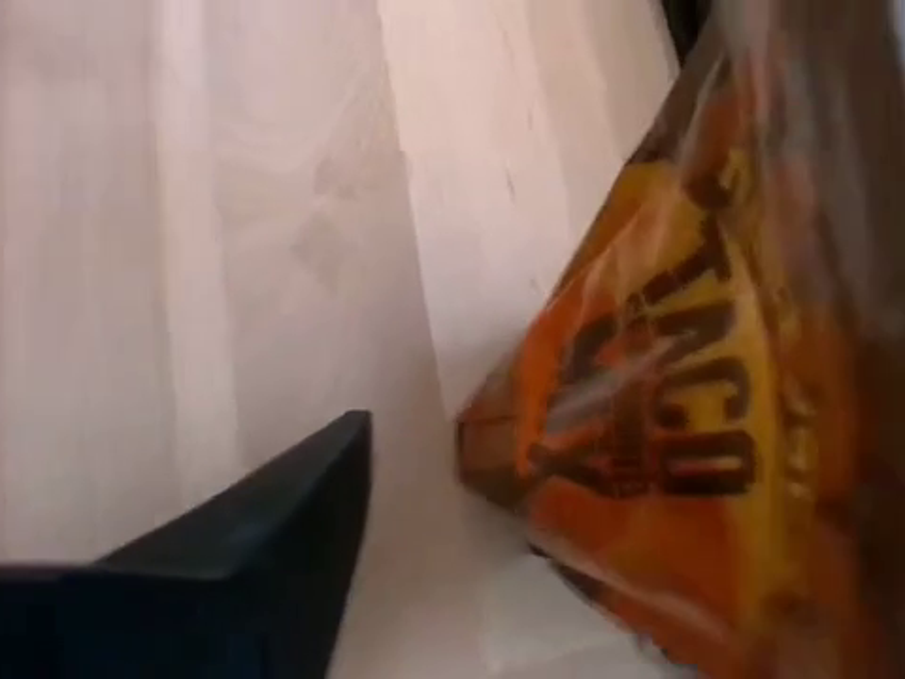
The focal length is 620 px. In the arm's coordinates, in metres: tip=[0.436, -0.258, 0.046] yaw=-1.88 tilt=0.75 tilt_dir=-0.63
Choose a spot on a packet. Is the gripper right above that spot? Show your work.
Packet: pixel (664, 415)
Going straight down, the gripper lands at: (511, 441)
Error right in the picture ≈ 0.005 m
Error up in the picture ≈ -0.003 m
Picture right, in the arm's axes = (cos(yaw), sin(yaw)) = (cos(-1.88), sin(-1.88)) = (-0.304, -0.953)
Picture up, in the arm's axes = (-sin(yaw), cos(yaw)) = (0.953, -0.304)
Move = error right · picture right + error up · picture up = 0.005 · (-0.304, -0.953) + (-0.003) · (0.953, -0.304) = (-0.004, -0.004) m
Goal = tip + move = (0.436, -0.258) + (-0.004, -0.004) = (0.432, -0.262) m
Length of the move = √((-0.004)² + (-0.004)²) = 0.006 m
Lined up (within 0.02 m)? 0.006 < 0.02, so yes
